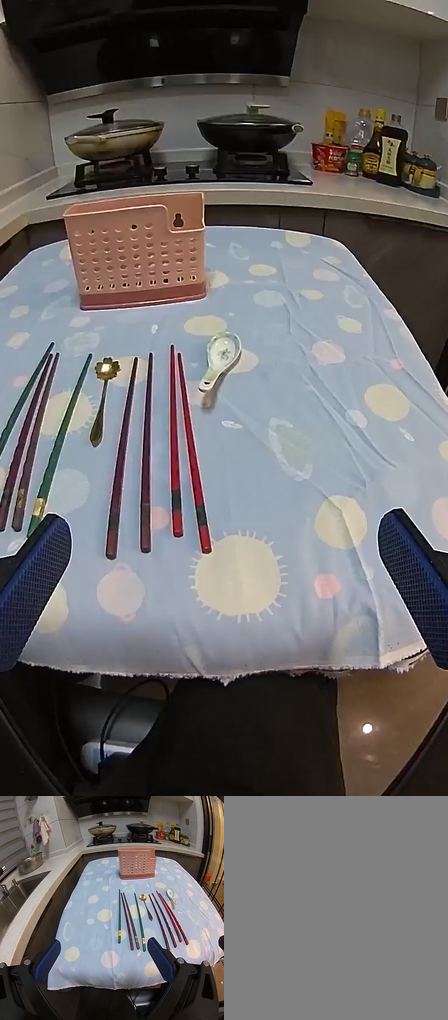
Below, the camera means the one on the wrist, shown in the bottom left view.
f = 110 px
the metal basin at x=31, y=863 vs the white ceramic spoon at x=171, y=896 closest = white ceramic spoon
distance from camera to the gold flower-headed spoon at x=146, y=906 (meters) = 0.371
camera-to-counter at x=18, y=942 distance (meters) = 0.218
camera depth of the pink perforated utensil holder at x=136, y=866 (meters) = 0.455
depth difference (the surface at x=124, y=839 farther than the surface at x=133, y=917) (meters) = 0.647
